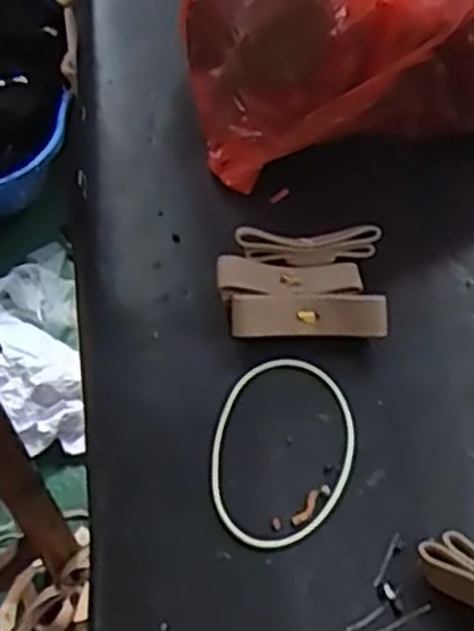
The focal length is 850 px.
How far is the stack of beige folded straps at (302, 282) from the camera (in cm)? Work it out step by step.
Edge pixels: (222, 298), (386, 298)
Actual size ≈ 7.5 cm
Size in the image = 386 - 222 = 164 px
Depth = focal length × actual size / size in the image = 850 × 7.5 / 164 = 38.9 cm
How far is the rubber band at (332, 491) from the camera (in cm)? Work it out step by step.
Edge pixels: (282, 358), (282, 550)
Actual size ≈ 7.8 cm
Size in the image = 550 - 358 = 192 px
Depth = focal length × actual size / size in the image = 850 × 7.8 / 192 = 34.5 cm
